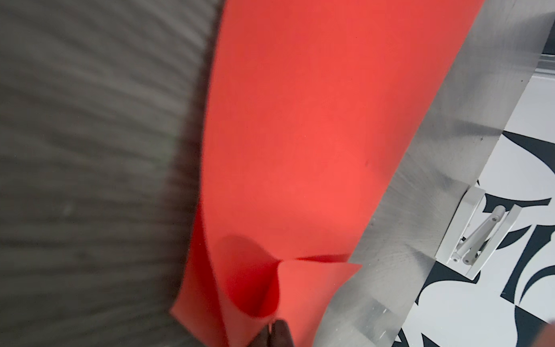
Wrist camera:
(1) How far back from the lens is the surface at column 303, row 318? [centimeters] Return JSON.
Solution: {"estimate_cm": 11.6}
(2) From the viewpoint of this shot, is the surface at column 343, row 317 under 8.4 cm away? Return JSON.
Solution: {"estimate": false}
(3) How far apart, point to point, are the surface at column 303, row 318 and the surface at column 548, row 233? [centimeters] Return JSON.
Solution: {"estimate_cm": 72.3}
